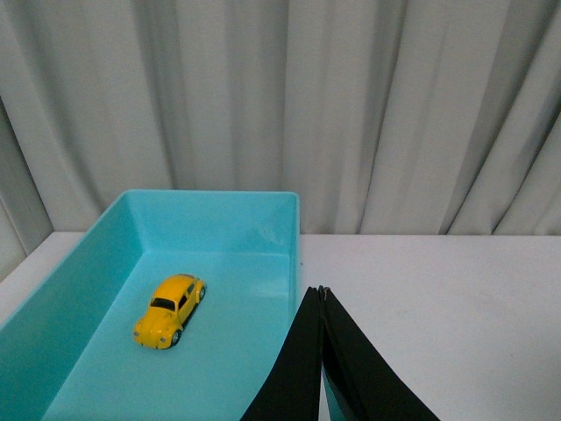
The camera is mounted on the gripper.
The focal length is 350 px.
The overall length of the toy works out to 9.3 centimeters.
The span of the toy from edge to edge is 4.5 centimeters.
